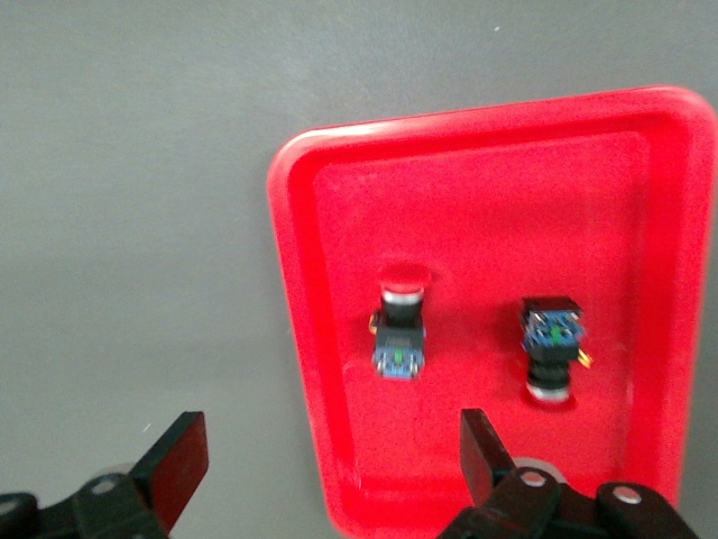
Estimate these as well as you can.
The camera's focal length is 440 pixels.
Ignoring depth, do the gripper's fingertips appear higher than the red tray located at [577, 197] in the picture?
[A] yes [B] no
[B] no
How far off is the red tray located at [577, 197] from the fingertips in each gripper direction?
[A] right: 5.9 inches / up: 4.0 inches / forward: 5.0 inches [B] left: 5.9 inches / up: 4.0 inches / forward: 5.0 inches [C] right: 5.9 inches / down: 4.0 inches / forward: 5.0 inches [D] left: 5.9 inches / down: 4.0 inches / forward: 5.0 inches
[A] right: 5.9 inches / up: 4.0 inches / forward: 5.0 inches
